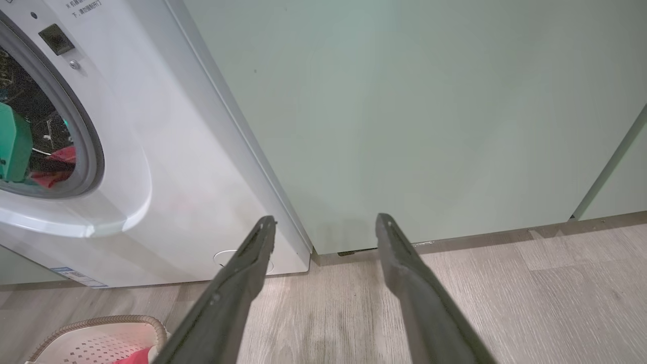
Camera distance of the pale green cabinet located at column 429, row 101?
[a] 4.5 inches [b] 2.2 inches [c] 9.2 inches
[c]
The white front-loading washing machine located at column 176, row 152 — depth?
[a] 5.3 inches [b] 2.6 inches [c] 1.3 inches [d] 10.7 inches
[d]
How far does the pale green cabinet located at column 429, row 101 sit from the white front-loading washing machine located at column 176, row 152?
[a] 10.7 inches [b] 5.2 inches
[a]
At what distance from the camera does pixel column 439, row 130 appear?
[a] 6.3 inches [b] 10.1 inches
[b]
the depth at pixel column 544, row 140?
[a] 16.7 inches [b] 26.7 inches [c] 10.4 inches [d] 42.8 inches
[c]
